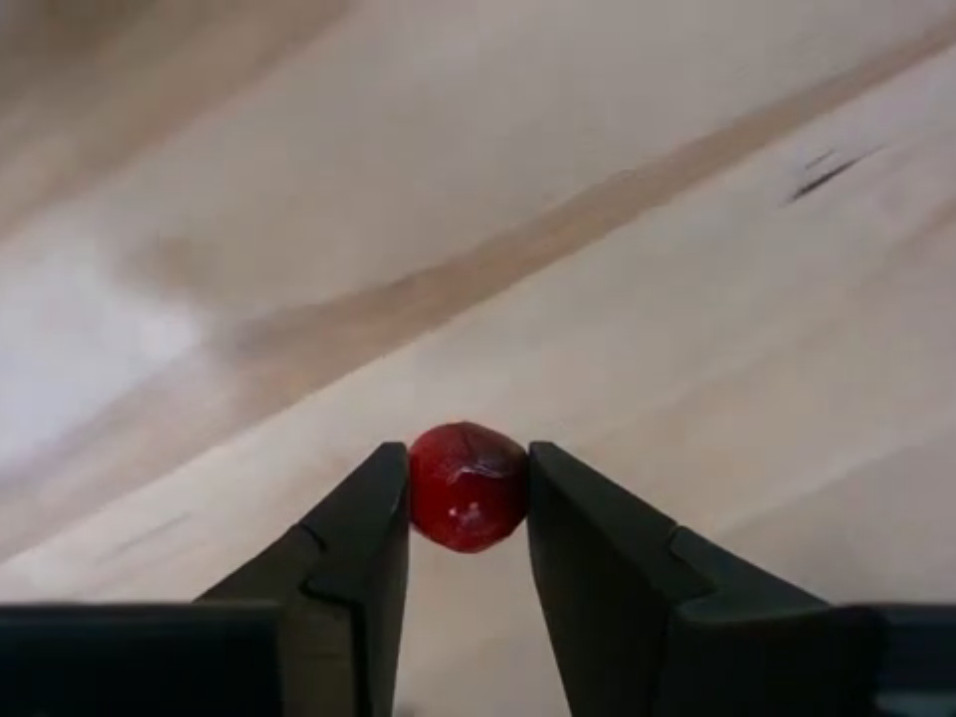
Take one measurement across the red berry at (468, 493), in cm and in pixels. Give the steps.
Real span ≈ 2.1 cm
Endpoints: (468, 423), (468, 552)
Apparent span = 552 - 423 = 129 px
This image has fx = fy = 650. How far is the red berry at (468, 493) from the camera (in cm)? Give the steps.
Distance from the camera = focal length · real span / apparent span = 650 · 2.1 / 129 = 10.6 cm
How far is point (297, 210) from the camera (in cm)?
13.1
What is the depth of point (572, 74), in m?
0.122
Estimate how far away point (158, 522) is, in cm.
16.1
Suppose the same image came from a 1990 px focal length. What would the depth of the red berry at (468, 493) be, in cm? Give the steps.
Distance from the camera = focal length · real span / apparent span = 1990 · 2.1 / 129 = 32.4 cm
